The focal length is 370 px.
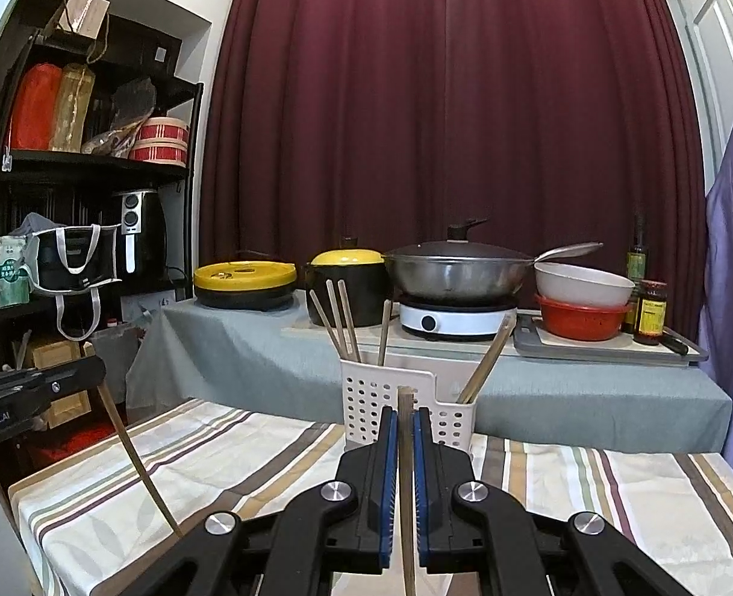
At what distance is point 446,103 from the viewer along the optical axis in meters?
1.024

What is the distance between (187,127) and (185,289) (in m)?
0.604

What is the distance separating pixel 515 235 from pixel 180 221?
1.147 meters

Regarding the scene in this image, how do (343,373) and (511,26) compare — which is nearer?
(343,373)

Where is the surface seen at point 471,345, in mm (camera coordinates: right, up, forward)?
(201, -90, 684)

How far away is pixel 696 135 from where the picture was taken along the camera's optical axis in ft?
2.053

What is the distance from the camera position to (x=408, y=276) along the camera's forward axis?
0.723 meters

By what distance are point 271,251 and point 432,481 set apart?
4.441ft

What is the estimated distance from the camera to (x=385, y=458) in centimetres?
9.4

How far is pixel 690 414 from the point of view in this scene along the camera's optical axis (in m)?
0.429

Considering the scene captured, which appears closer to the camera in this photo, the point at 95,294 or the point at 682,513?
the point at 682,513

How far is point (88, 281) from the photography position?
0.841 meters

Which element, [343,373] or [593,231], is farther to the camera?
[593,231]

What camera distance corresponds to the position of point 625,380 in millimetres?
516

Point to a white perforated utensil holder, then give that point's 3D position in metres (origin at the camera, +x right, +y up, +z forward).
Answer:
(370,397), at (0.004, -0.133, 0.485)

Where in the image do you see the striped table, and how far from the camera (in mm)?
[647,511], 293 mm

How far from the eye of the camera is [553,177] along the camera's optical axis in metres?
0.959

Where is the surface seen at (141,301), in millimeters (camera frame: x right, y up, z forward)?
(-767, 5, 1092)

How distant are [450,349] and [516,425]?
0.191 metres
